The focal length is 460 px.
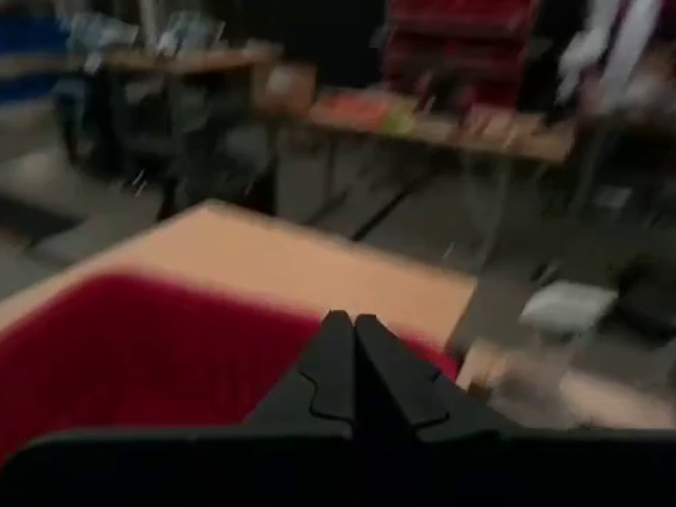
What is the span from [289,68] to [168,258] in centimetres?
223.7

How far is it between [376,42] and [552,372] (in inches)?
140.09

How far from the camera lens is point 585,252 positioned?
9.598 ft

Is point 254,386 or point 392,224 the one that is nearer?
point 254,386

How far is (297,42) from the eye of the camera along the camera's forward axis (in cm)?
363.7

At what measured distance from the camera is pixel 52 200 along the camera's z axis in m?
3.378

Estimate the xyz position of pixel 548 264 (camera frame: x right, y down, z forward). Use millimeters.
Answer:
(1271, 65, 2791)

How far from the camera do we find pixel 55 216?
313.2 cm

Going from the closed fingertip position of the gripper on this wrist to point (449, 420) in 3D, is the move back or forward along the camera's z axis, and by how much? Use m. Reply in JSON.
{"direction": "back", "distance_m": 0.050}

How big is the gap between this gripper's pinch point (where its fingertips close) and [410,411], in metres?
0.045

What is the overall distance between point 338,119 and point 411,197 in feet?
3.393

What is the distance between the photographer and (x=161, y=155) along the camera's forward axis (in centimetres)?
328.2

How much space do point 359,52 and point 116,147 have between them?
2076 millimetres

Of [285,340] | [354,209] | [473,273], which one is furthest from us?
[354,209]

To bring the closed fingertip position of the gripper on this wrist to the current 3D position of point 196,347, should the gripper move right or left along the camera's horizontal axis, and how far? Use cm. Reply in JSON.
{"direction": "left", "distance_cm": 18.4}

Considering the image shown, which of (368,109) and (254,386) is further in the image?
(368,109)

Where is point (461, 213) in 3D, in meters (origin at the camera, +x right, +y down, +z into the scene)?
(0.909, -0.297, 3.414)

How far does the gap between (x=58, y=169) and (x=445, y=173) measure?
11.179 feet

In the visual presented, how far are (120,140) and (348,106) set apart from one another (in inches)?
68.92

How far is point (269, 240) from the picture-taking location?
3.728 ft

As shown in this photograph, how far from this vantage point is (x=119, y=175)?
12.037 ft

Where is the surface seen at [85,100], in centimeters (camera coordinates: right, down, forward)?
(-199.6, -120.5, 351.7)

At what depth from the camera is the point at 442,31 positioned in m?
3.461

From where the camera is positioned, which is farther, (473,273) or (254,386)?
(473,273)

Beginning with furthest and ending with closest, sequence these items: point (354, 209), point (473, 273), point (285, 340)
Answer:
point (354, 209) → point (473, 273) → point (285, 340)

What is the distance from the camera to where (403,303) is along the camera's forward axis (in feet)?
2.949

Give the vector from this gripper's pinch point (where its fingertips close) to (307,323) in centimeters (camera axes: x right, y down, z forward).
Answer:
(-4.0, 5.5, 38.2)
